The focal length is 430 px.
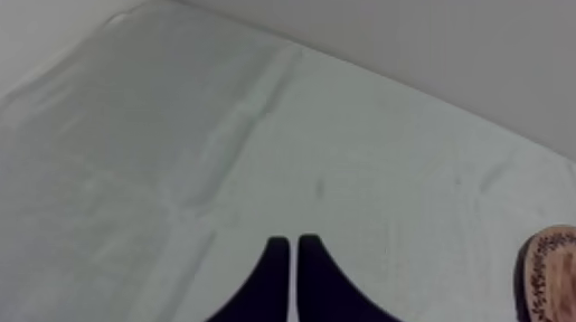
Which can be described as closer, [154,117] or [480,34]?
[154,117]

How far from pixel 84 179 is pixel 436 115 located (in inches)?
17.85

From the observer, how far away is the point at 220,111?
46.4cm

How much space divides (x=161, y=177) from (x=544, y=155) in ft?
1.761

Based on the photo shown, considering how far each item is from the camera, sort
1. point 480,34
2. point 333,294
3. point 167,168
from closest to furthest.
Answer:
1. point 333,294
2. point 167,168
3. point 480,34

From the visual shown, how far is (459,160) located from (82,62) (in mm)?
478

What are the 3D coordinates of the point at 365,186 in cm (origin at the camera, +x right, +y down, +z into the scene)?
(7.7, 2.5, 42.8)

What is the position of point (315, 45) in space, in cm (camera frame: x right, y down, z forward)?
(4.2, -17.2, 62.8)

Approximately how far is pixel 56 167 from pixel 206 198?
143 mm

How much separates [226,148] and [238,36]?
0.813 feet

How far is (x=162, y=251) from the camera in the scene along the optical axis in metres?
0.318

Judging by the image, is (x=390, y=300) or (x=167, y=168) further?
(x=167, y=168)

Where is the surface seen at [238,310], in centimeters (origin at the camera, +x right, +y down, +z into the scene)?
(-0.9, 2.7, 7.5)

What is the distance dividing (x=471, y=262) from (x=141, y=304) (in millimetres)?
293

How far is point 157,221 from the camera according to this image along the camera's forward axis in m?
0.338

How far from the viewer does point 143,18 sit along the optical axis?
1.926ft

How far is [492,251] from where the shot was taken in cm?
39.6

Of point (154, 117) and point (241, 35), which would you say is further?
point (241, 35)

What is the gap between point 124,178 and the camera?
364mm

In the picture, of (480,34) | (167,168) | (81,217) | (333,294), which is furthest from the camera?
(480,34)

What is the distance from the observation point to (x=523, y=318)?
33.0 centimetres

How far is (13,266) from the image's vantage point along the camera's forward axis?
0.888 feet

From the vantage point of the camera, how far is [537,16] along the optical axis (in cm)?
51.1
